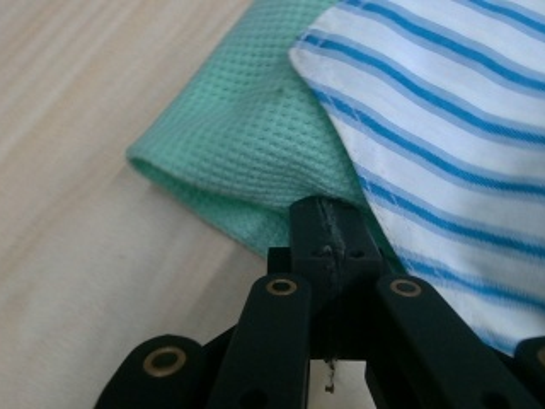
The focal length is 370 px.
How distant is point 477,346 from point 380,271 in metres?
0.02

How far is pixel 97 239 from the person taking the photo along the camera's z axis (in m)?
0.12

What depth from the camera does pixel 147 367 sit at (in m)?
0.06

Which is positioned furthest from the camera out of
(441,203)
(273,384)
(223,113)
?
(223,113)

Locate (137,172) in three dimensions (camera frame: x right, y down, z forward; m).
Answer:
(-0.043, -0.010, 0.120)

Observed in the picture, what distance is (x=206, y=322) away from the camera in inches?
4.29

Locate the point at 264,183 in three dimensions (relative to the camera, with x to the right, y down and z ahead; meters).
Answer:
(-0.002, -0.006, 0.111)

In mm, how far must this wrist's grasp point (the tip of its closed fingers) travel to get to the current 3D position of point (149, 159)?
58

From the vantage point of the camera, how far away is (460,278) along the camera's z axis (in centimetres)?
9.3

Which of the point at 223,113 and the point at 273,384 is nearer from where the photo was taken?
the point at 273,384

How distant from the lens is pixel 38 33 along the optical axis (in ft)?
0.44

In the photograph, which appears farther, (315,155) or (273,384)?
(315,155)

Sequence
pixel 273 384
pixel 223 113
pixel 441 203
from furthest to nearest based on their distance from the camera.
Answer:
pixel 223 113
pixel 441 203
pixel 273 384

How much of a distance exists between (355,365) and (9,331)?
9.8cm

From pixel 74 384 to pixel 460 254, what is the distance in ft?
0.37

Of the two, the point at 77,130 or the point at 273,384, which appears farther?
the point at 77,130

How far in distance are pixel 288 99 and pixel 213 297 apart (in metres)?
0.06

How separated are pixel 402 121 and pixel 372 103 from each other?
1.2cm

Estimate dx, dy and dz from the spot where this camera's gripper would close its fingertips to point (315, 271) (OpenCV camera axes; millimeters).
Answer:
(-6, 6, -38)

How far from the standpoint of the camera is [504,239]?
0.11 m

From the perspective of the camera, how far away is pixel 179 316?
10.9 cm

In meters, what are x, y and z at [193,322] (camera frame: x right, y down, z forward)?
(-0.023, 0.035, 0.109)

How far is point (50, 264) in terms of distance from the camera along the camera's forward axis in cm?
11.3

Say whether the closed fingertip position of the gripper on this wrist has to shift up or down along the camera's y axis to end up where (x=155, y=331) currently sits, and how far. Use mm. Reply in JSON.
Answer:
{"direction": "down", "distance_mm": 29}

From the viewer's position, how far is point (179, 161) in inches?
4.51

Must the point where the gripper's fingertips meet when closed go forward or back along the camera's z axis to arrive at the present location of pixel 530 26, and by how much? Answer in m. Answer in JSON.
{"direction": "forward", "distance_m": 0.018}

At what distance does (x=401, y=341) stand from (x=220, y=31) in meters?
0.12
